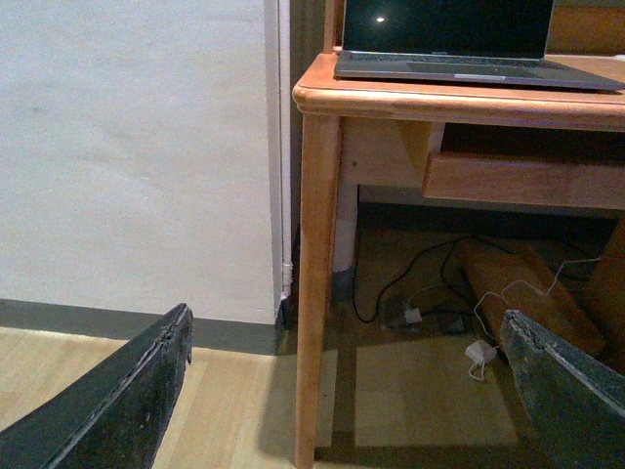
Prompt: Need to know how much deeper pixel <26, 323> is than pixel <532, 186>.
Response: 635 mm.

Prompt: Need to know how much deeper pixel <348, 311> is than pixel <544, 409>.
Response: 1074 mm.

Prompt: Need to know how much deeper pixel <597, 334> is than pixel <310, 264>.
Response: 441 mm.

